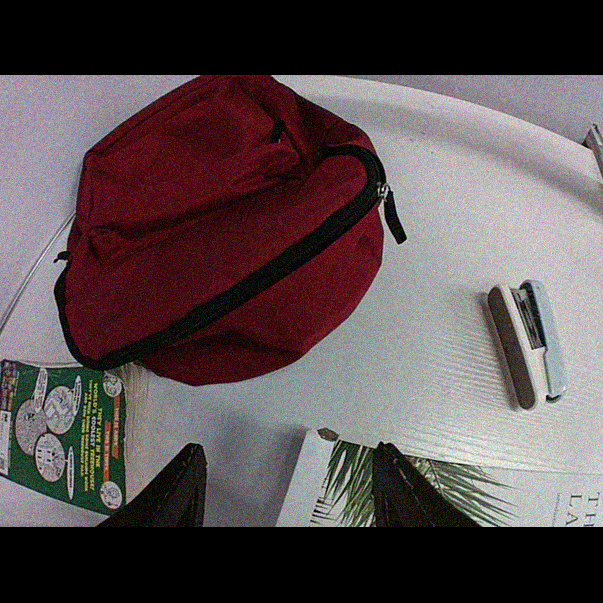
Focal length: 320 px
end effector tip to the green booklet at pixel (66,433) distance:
24cm
